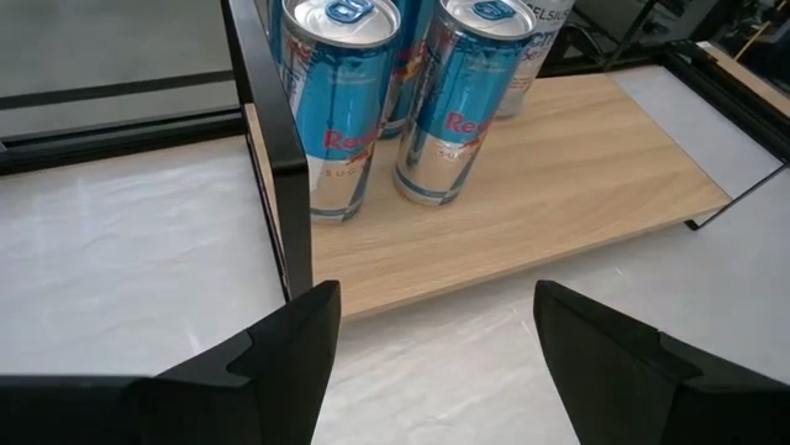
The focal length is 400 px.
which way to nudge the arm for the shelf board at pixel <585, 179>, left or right right
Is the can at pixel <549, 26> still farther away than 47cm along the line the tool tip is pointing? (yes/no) No
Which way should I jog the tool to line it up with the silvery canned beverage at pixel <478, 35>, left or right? right
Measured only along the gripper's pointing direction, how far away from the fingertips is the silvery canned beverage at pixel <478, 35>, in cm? 10.9
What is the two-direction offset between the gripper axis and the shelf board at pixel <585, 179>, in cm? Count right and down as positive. [14.9, 2.3]
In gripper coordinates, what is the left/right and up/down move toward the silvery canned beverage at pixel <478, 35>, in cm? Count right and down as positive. [2.7, -7.6]
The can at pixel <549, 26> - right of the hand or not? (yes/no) Yes
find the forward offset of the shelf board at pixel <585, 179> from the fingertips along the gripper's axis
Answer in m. 0.237
